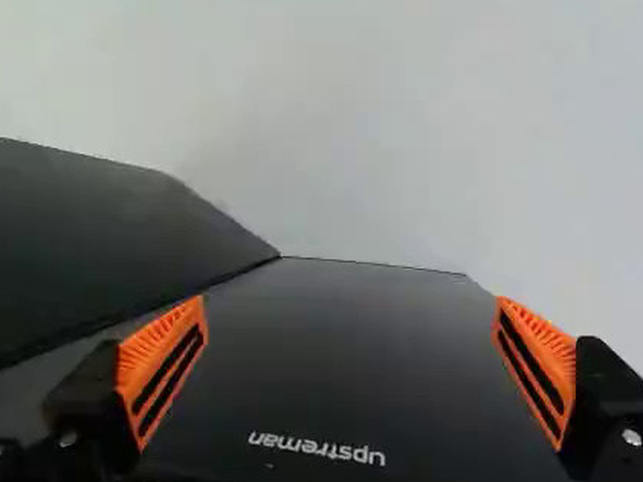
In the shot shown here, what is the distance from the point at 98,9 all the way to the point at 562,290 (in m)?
1.437

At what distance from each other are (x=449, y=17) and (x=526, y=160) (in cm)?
40.2

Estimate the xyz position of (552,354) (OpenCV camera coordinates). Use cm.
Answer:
(8.5, 4.2, 13.0)

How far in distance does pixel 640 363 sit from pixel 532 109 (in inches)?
26.11

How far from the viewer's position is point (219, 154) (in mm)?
986

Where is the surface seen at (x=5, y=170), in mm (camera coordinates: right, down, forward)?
(-414, -94, 501)

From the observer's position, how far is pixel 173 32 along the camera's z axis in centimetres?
99.1

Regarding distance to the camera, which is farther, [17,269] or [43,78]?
[43,78]

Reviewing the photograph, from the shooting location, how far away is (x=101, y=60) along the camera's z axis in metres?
1.033

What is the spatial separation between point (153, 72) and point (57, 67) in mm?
298

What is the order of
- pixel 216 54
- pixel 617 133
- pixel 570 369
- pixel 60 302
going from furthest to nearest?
pixel 216 54
pixel 617 133
pixel 60 302
pixel 570 369

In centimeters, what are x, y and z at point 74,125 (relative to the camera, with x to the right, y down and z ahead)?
(-69.2, -32.6, 106.0)

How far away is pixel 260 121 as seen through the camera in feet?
3.152

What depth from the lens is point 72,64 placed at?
3.442ft

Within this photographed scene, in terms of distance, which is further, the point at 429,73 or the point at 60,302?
the point at 429,73

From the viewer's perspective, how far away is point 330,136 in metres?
0.928

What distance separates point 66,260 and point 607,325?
1064 millimetres

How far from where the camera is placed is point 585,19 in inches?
31.68

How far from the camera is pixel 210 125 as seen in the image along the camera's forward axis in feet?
3.238

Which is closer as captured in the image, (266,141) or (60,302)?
(60,302)

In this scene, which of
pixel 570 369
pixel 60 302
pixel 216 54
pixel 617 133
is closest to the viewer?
pixel 570 369

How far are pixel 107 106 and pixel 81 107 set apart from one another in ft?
0.264

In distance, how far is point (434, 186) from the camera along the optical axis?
889mm
